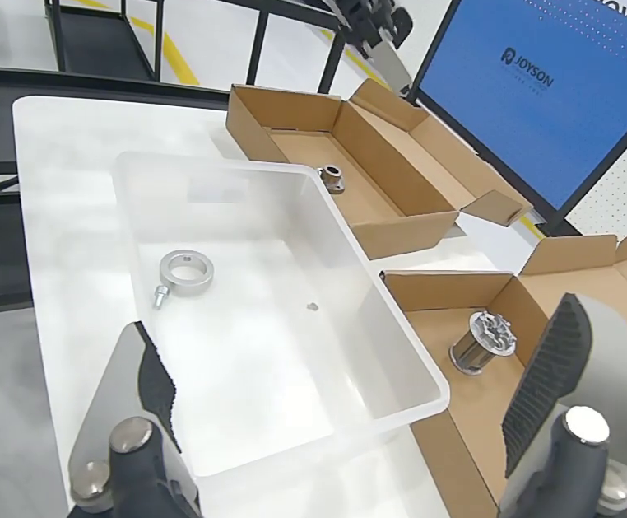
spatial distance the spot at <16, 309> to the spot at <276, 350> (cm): 93
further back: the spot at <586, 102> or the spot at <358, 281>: spot at <586, 102>
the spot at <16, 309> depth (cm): 103
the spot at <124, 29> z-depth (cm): 205
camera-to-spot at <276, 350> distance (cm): 38
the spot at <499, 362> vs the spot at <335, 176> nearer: spot at <499, 362>
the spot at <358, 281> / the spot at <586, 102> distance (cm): 210
